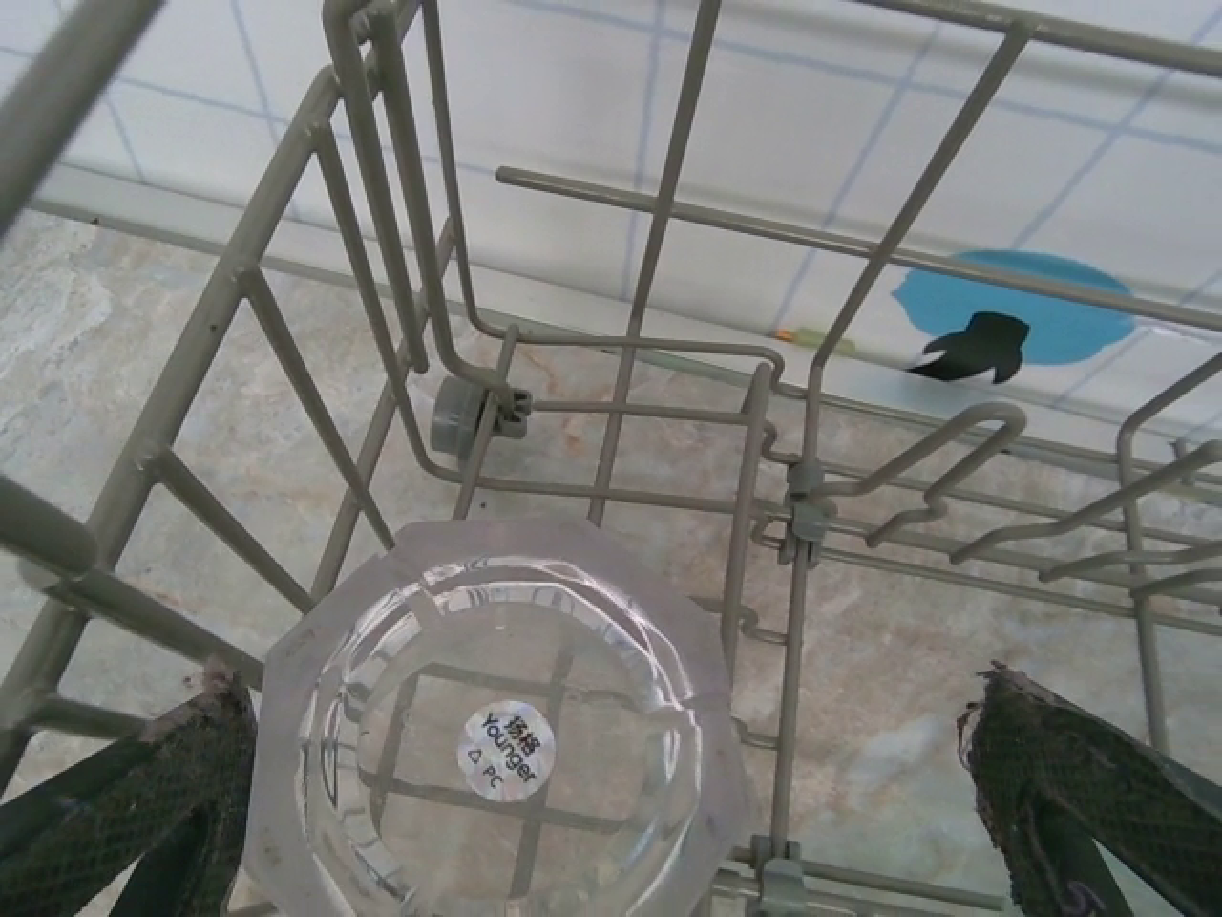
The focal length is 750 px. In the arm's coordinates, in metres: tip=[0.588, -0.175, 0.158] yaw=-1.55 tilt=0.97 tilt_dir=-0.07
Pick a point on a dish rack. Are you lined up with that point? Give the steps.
Dish rack: at (464, 428)
Going straight down, the gripper lands at: (557, 794)
Error right in the picture ≈ -0.036 m
Error up in the picture ≈ 0.113 m
Picture right, in the arm's axes = (cos(yaw), sin(yaw)) = (cos(-1.55), sin(-1.55)) = (0.021, -1.000)
Picture up, in the arm's axes = (-sin(yaw), cos(yaw)) = (1.000, 0.021)
Move = error right · picture right + error up · picture up = -0.036 · (0.021, -1.000) + 0.113 · (1.000, 0.021) = (0.112, 0.038) m
New position = tip + move = (0.588, -0.175) + (0.112, 0.038) = (0.700, -0.137) m
Distance to move = √(0.112² + 0.038²) = 0.118 m
Lined up (within 0.02 m)? 0.118 ≥ 0.02, so no
